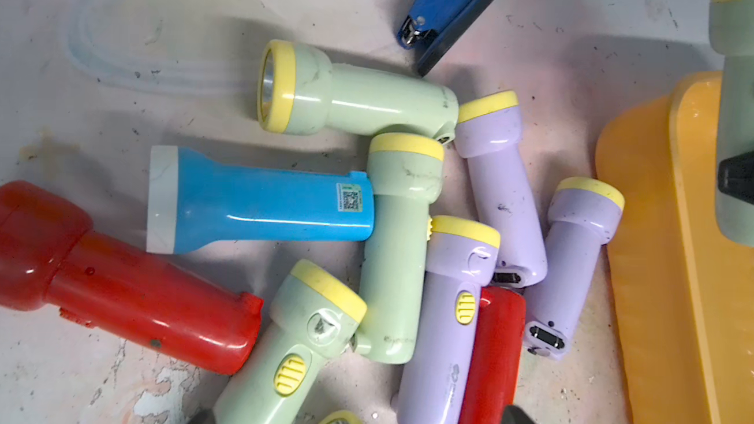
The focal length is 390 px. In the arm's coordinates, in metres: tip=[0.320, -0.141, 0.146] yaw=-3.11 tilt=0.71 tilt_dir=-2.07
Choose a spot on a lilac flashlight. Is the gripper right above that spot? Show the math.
Lilac flashlight: pixel (464, 244)
Where the gripper would land: (271, 327)
Error right in the image ~ 0.108 m
Error up in the image ~ 0.039 m
Image right, in the arm's axes = (cos(yaw), sin(yaw)) = (cos(-3.11), sin(-3.11)) = (-1.000, -0.032)
Image up, in the arm's axes = (-sin(yaw), cos(yaw)) = (0.032, -1.000)
Move = error right * image right + error up * image up = 0.108 * (-1.000, -0.032) + 0.039 * (0.032, -1.000) = (-0.107, -0.042) m
Goal = tip + move = (0.320, -0.141) + (-0.107, -0.042) = (0.213, -0.183) m
Length of the move = sqrt((-0.107)**2 + (-0.042)**2) = 0.115 m
Lined up (within 0.02 m)? 0.115 >= 0.02, so no
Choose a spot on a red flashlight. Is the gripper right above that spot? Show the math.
Red flashlight: pixel (29, 256)
Where the gripper would land: (271, 327)
Error right in the image ~ -0.097 m
Error up in the image ~ 0.035 m
Image right, in the arm's axes = (cos(yaw), sin(yaw)) = (cos(-3.11), sin(-3.11)) = (-1.000, -0.032)
Image up, in the arm's axes = (-sin(yaw), cos(yaw)) = (0.032, -1.000)
Move = error right * image right + error up * image up = -0.097 * (-1.000, -0.032) + 0.035 * (0.032, -1.000) = (0.098, -0.032) m
Goal = tip + move = (0.320, -0.141) + (0.098, -0.032) = (0.418, -0.173) m
Length of the move = sqrt(0.098**2 + (-0.032)**2) = 0.103 m
Lined up (within 0.02 m)? 0.103 >= 0.02, so no
